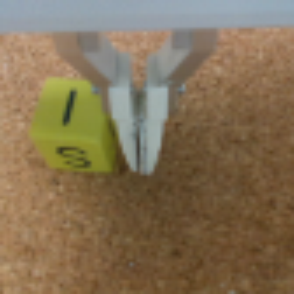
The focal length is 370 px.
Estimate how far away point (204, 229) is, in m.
0.18
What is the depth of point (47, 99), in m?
0.17
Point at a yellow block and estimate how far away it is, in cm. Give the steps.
Position in the image: (71, 127)
Edges: (33, 124), (110, 124)
Size in pixels = 110 - 33 = 77 px
Physical size ≈ 3.5 cm
Distance from the camera = focal length · physical size / size in pixels = 370 · 3.5 / 77 = 16.8 cm
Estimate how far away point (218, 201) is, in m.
0.18
